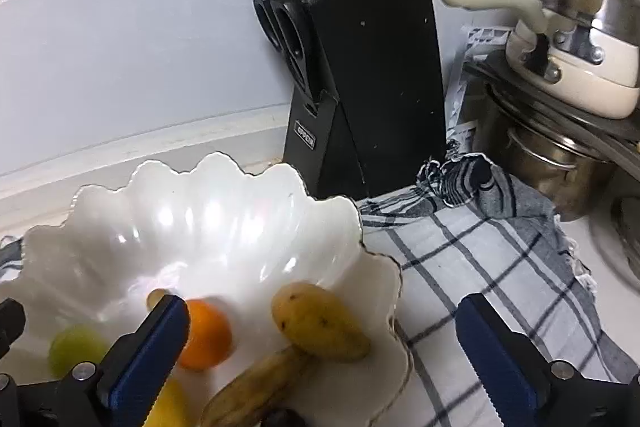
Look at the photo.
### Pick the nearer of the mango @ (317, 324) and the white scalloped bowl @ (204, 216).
The mango.

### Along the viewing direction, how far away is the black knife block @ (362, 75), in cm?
25.7 cm.

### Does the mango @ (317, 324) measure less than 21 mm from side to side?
No.

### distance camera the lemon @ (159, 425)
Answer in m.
0.138 m.

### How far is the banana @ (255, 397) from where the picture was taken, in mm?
171 mm.

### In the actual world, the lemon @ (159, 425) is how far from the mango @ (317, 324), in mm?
105 mm.

